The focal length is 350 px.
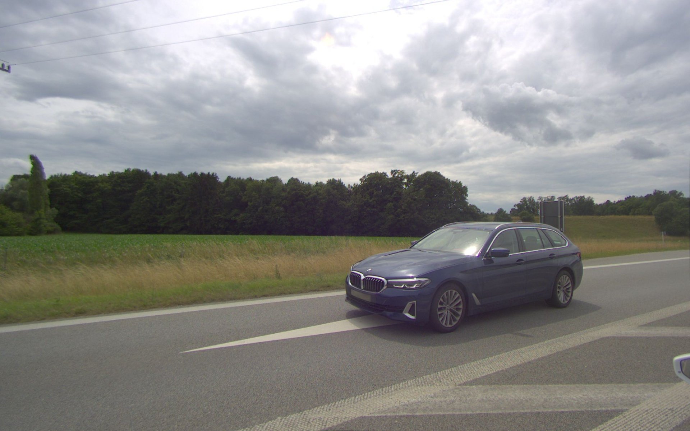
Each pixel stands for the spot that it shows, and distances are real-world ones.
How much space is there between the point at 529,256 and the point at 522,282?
434 mm

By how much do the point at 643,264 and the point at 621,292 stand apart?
720 cm

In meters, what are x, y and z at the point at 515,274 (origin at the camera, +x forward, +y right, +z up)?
(5.67, 2.69, -0.86)

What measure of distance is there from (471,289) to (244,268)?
725 cm

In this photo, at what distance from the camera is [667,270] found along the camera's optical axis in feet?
35.9

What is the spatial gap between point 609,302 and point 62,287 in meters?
11.4

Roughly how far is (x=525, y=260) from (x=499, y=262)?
0.66m

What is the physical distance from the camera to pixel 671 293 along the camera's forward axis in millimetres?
7356

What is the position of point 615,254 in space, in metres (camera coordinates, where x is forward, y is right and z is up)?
(16.47, 12.46, -1.62)

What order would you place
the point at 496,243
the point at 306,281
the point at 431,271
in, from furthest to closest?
1. the point at 306,281
2. the point at 496,243
3. the point at 431,271

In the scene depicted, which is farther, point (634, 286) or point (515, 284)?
point (634, 286)

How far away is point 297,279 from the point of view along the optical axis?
330 inches

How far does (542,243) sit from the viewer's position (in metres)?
6.04

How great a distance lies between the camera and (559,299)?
667cm

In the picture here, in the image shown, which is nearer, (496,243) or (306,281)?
(496,243)

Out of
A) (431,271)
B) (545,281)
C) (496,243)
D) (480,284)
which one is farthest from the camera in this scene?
(496,243)

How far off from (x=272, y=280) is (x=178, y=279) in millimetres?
3142

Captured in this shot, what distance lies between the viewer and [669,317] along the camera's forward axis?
18.1 ft

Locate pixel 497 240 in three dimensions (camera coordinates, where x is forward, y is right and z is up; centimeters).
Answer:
(742, 314, -44)

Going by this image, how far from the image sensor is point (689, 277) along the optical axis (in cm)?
996

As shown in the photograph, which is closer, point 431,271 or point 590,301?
point 431,271

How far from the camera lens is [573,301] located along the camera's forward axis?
21.9 ft

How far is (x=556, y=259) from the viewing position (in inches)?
250
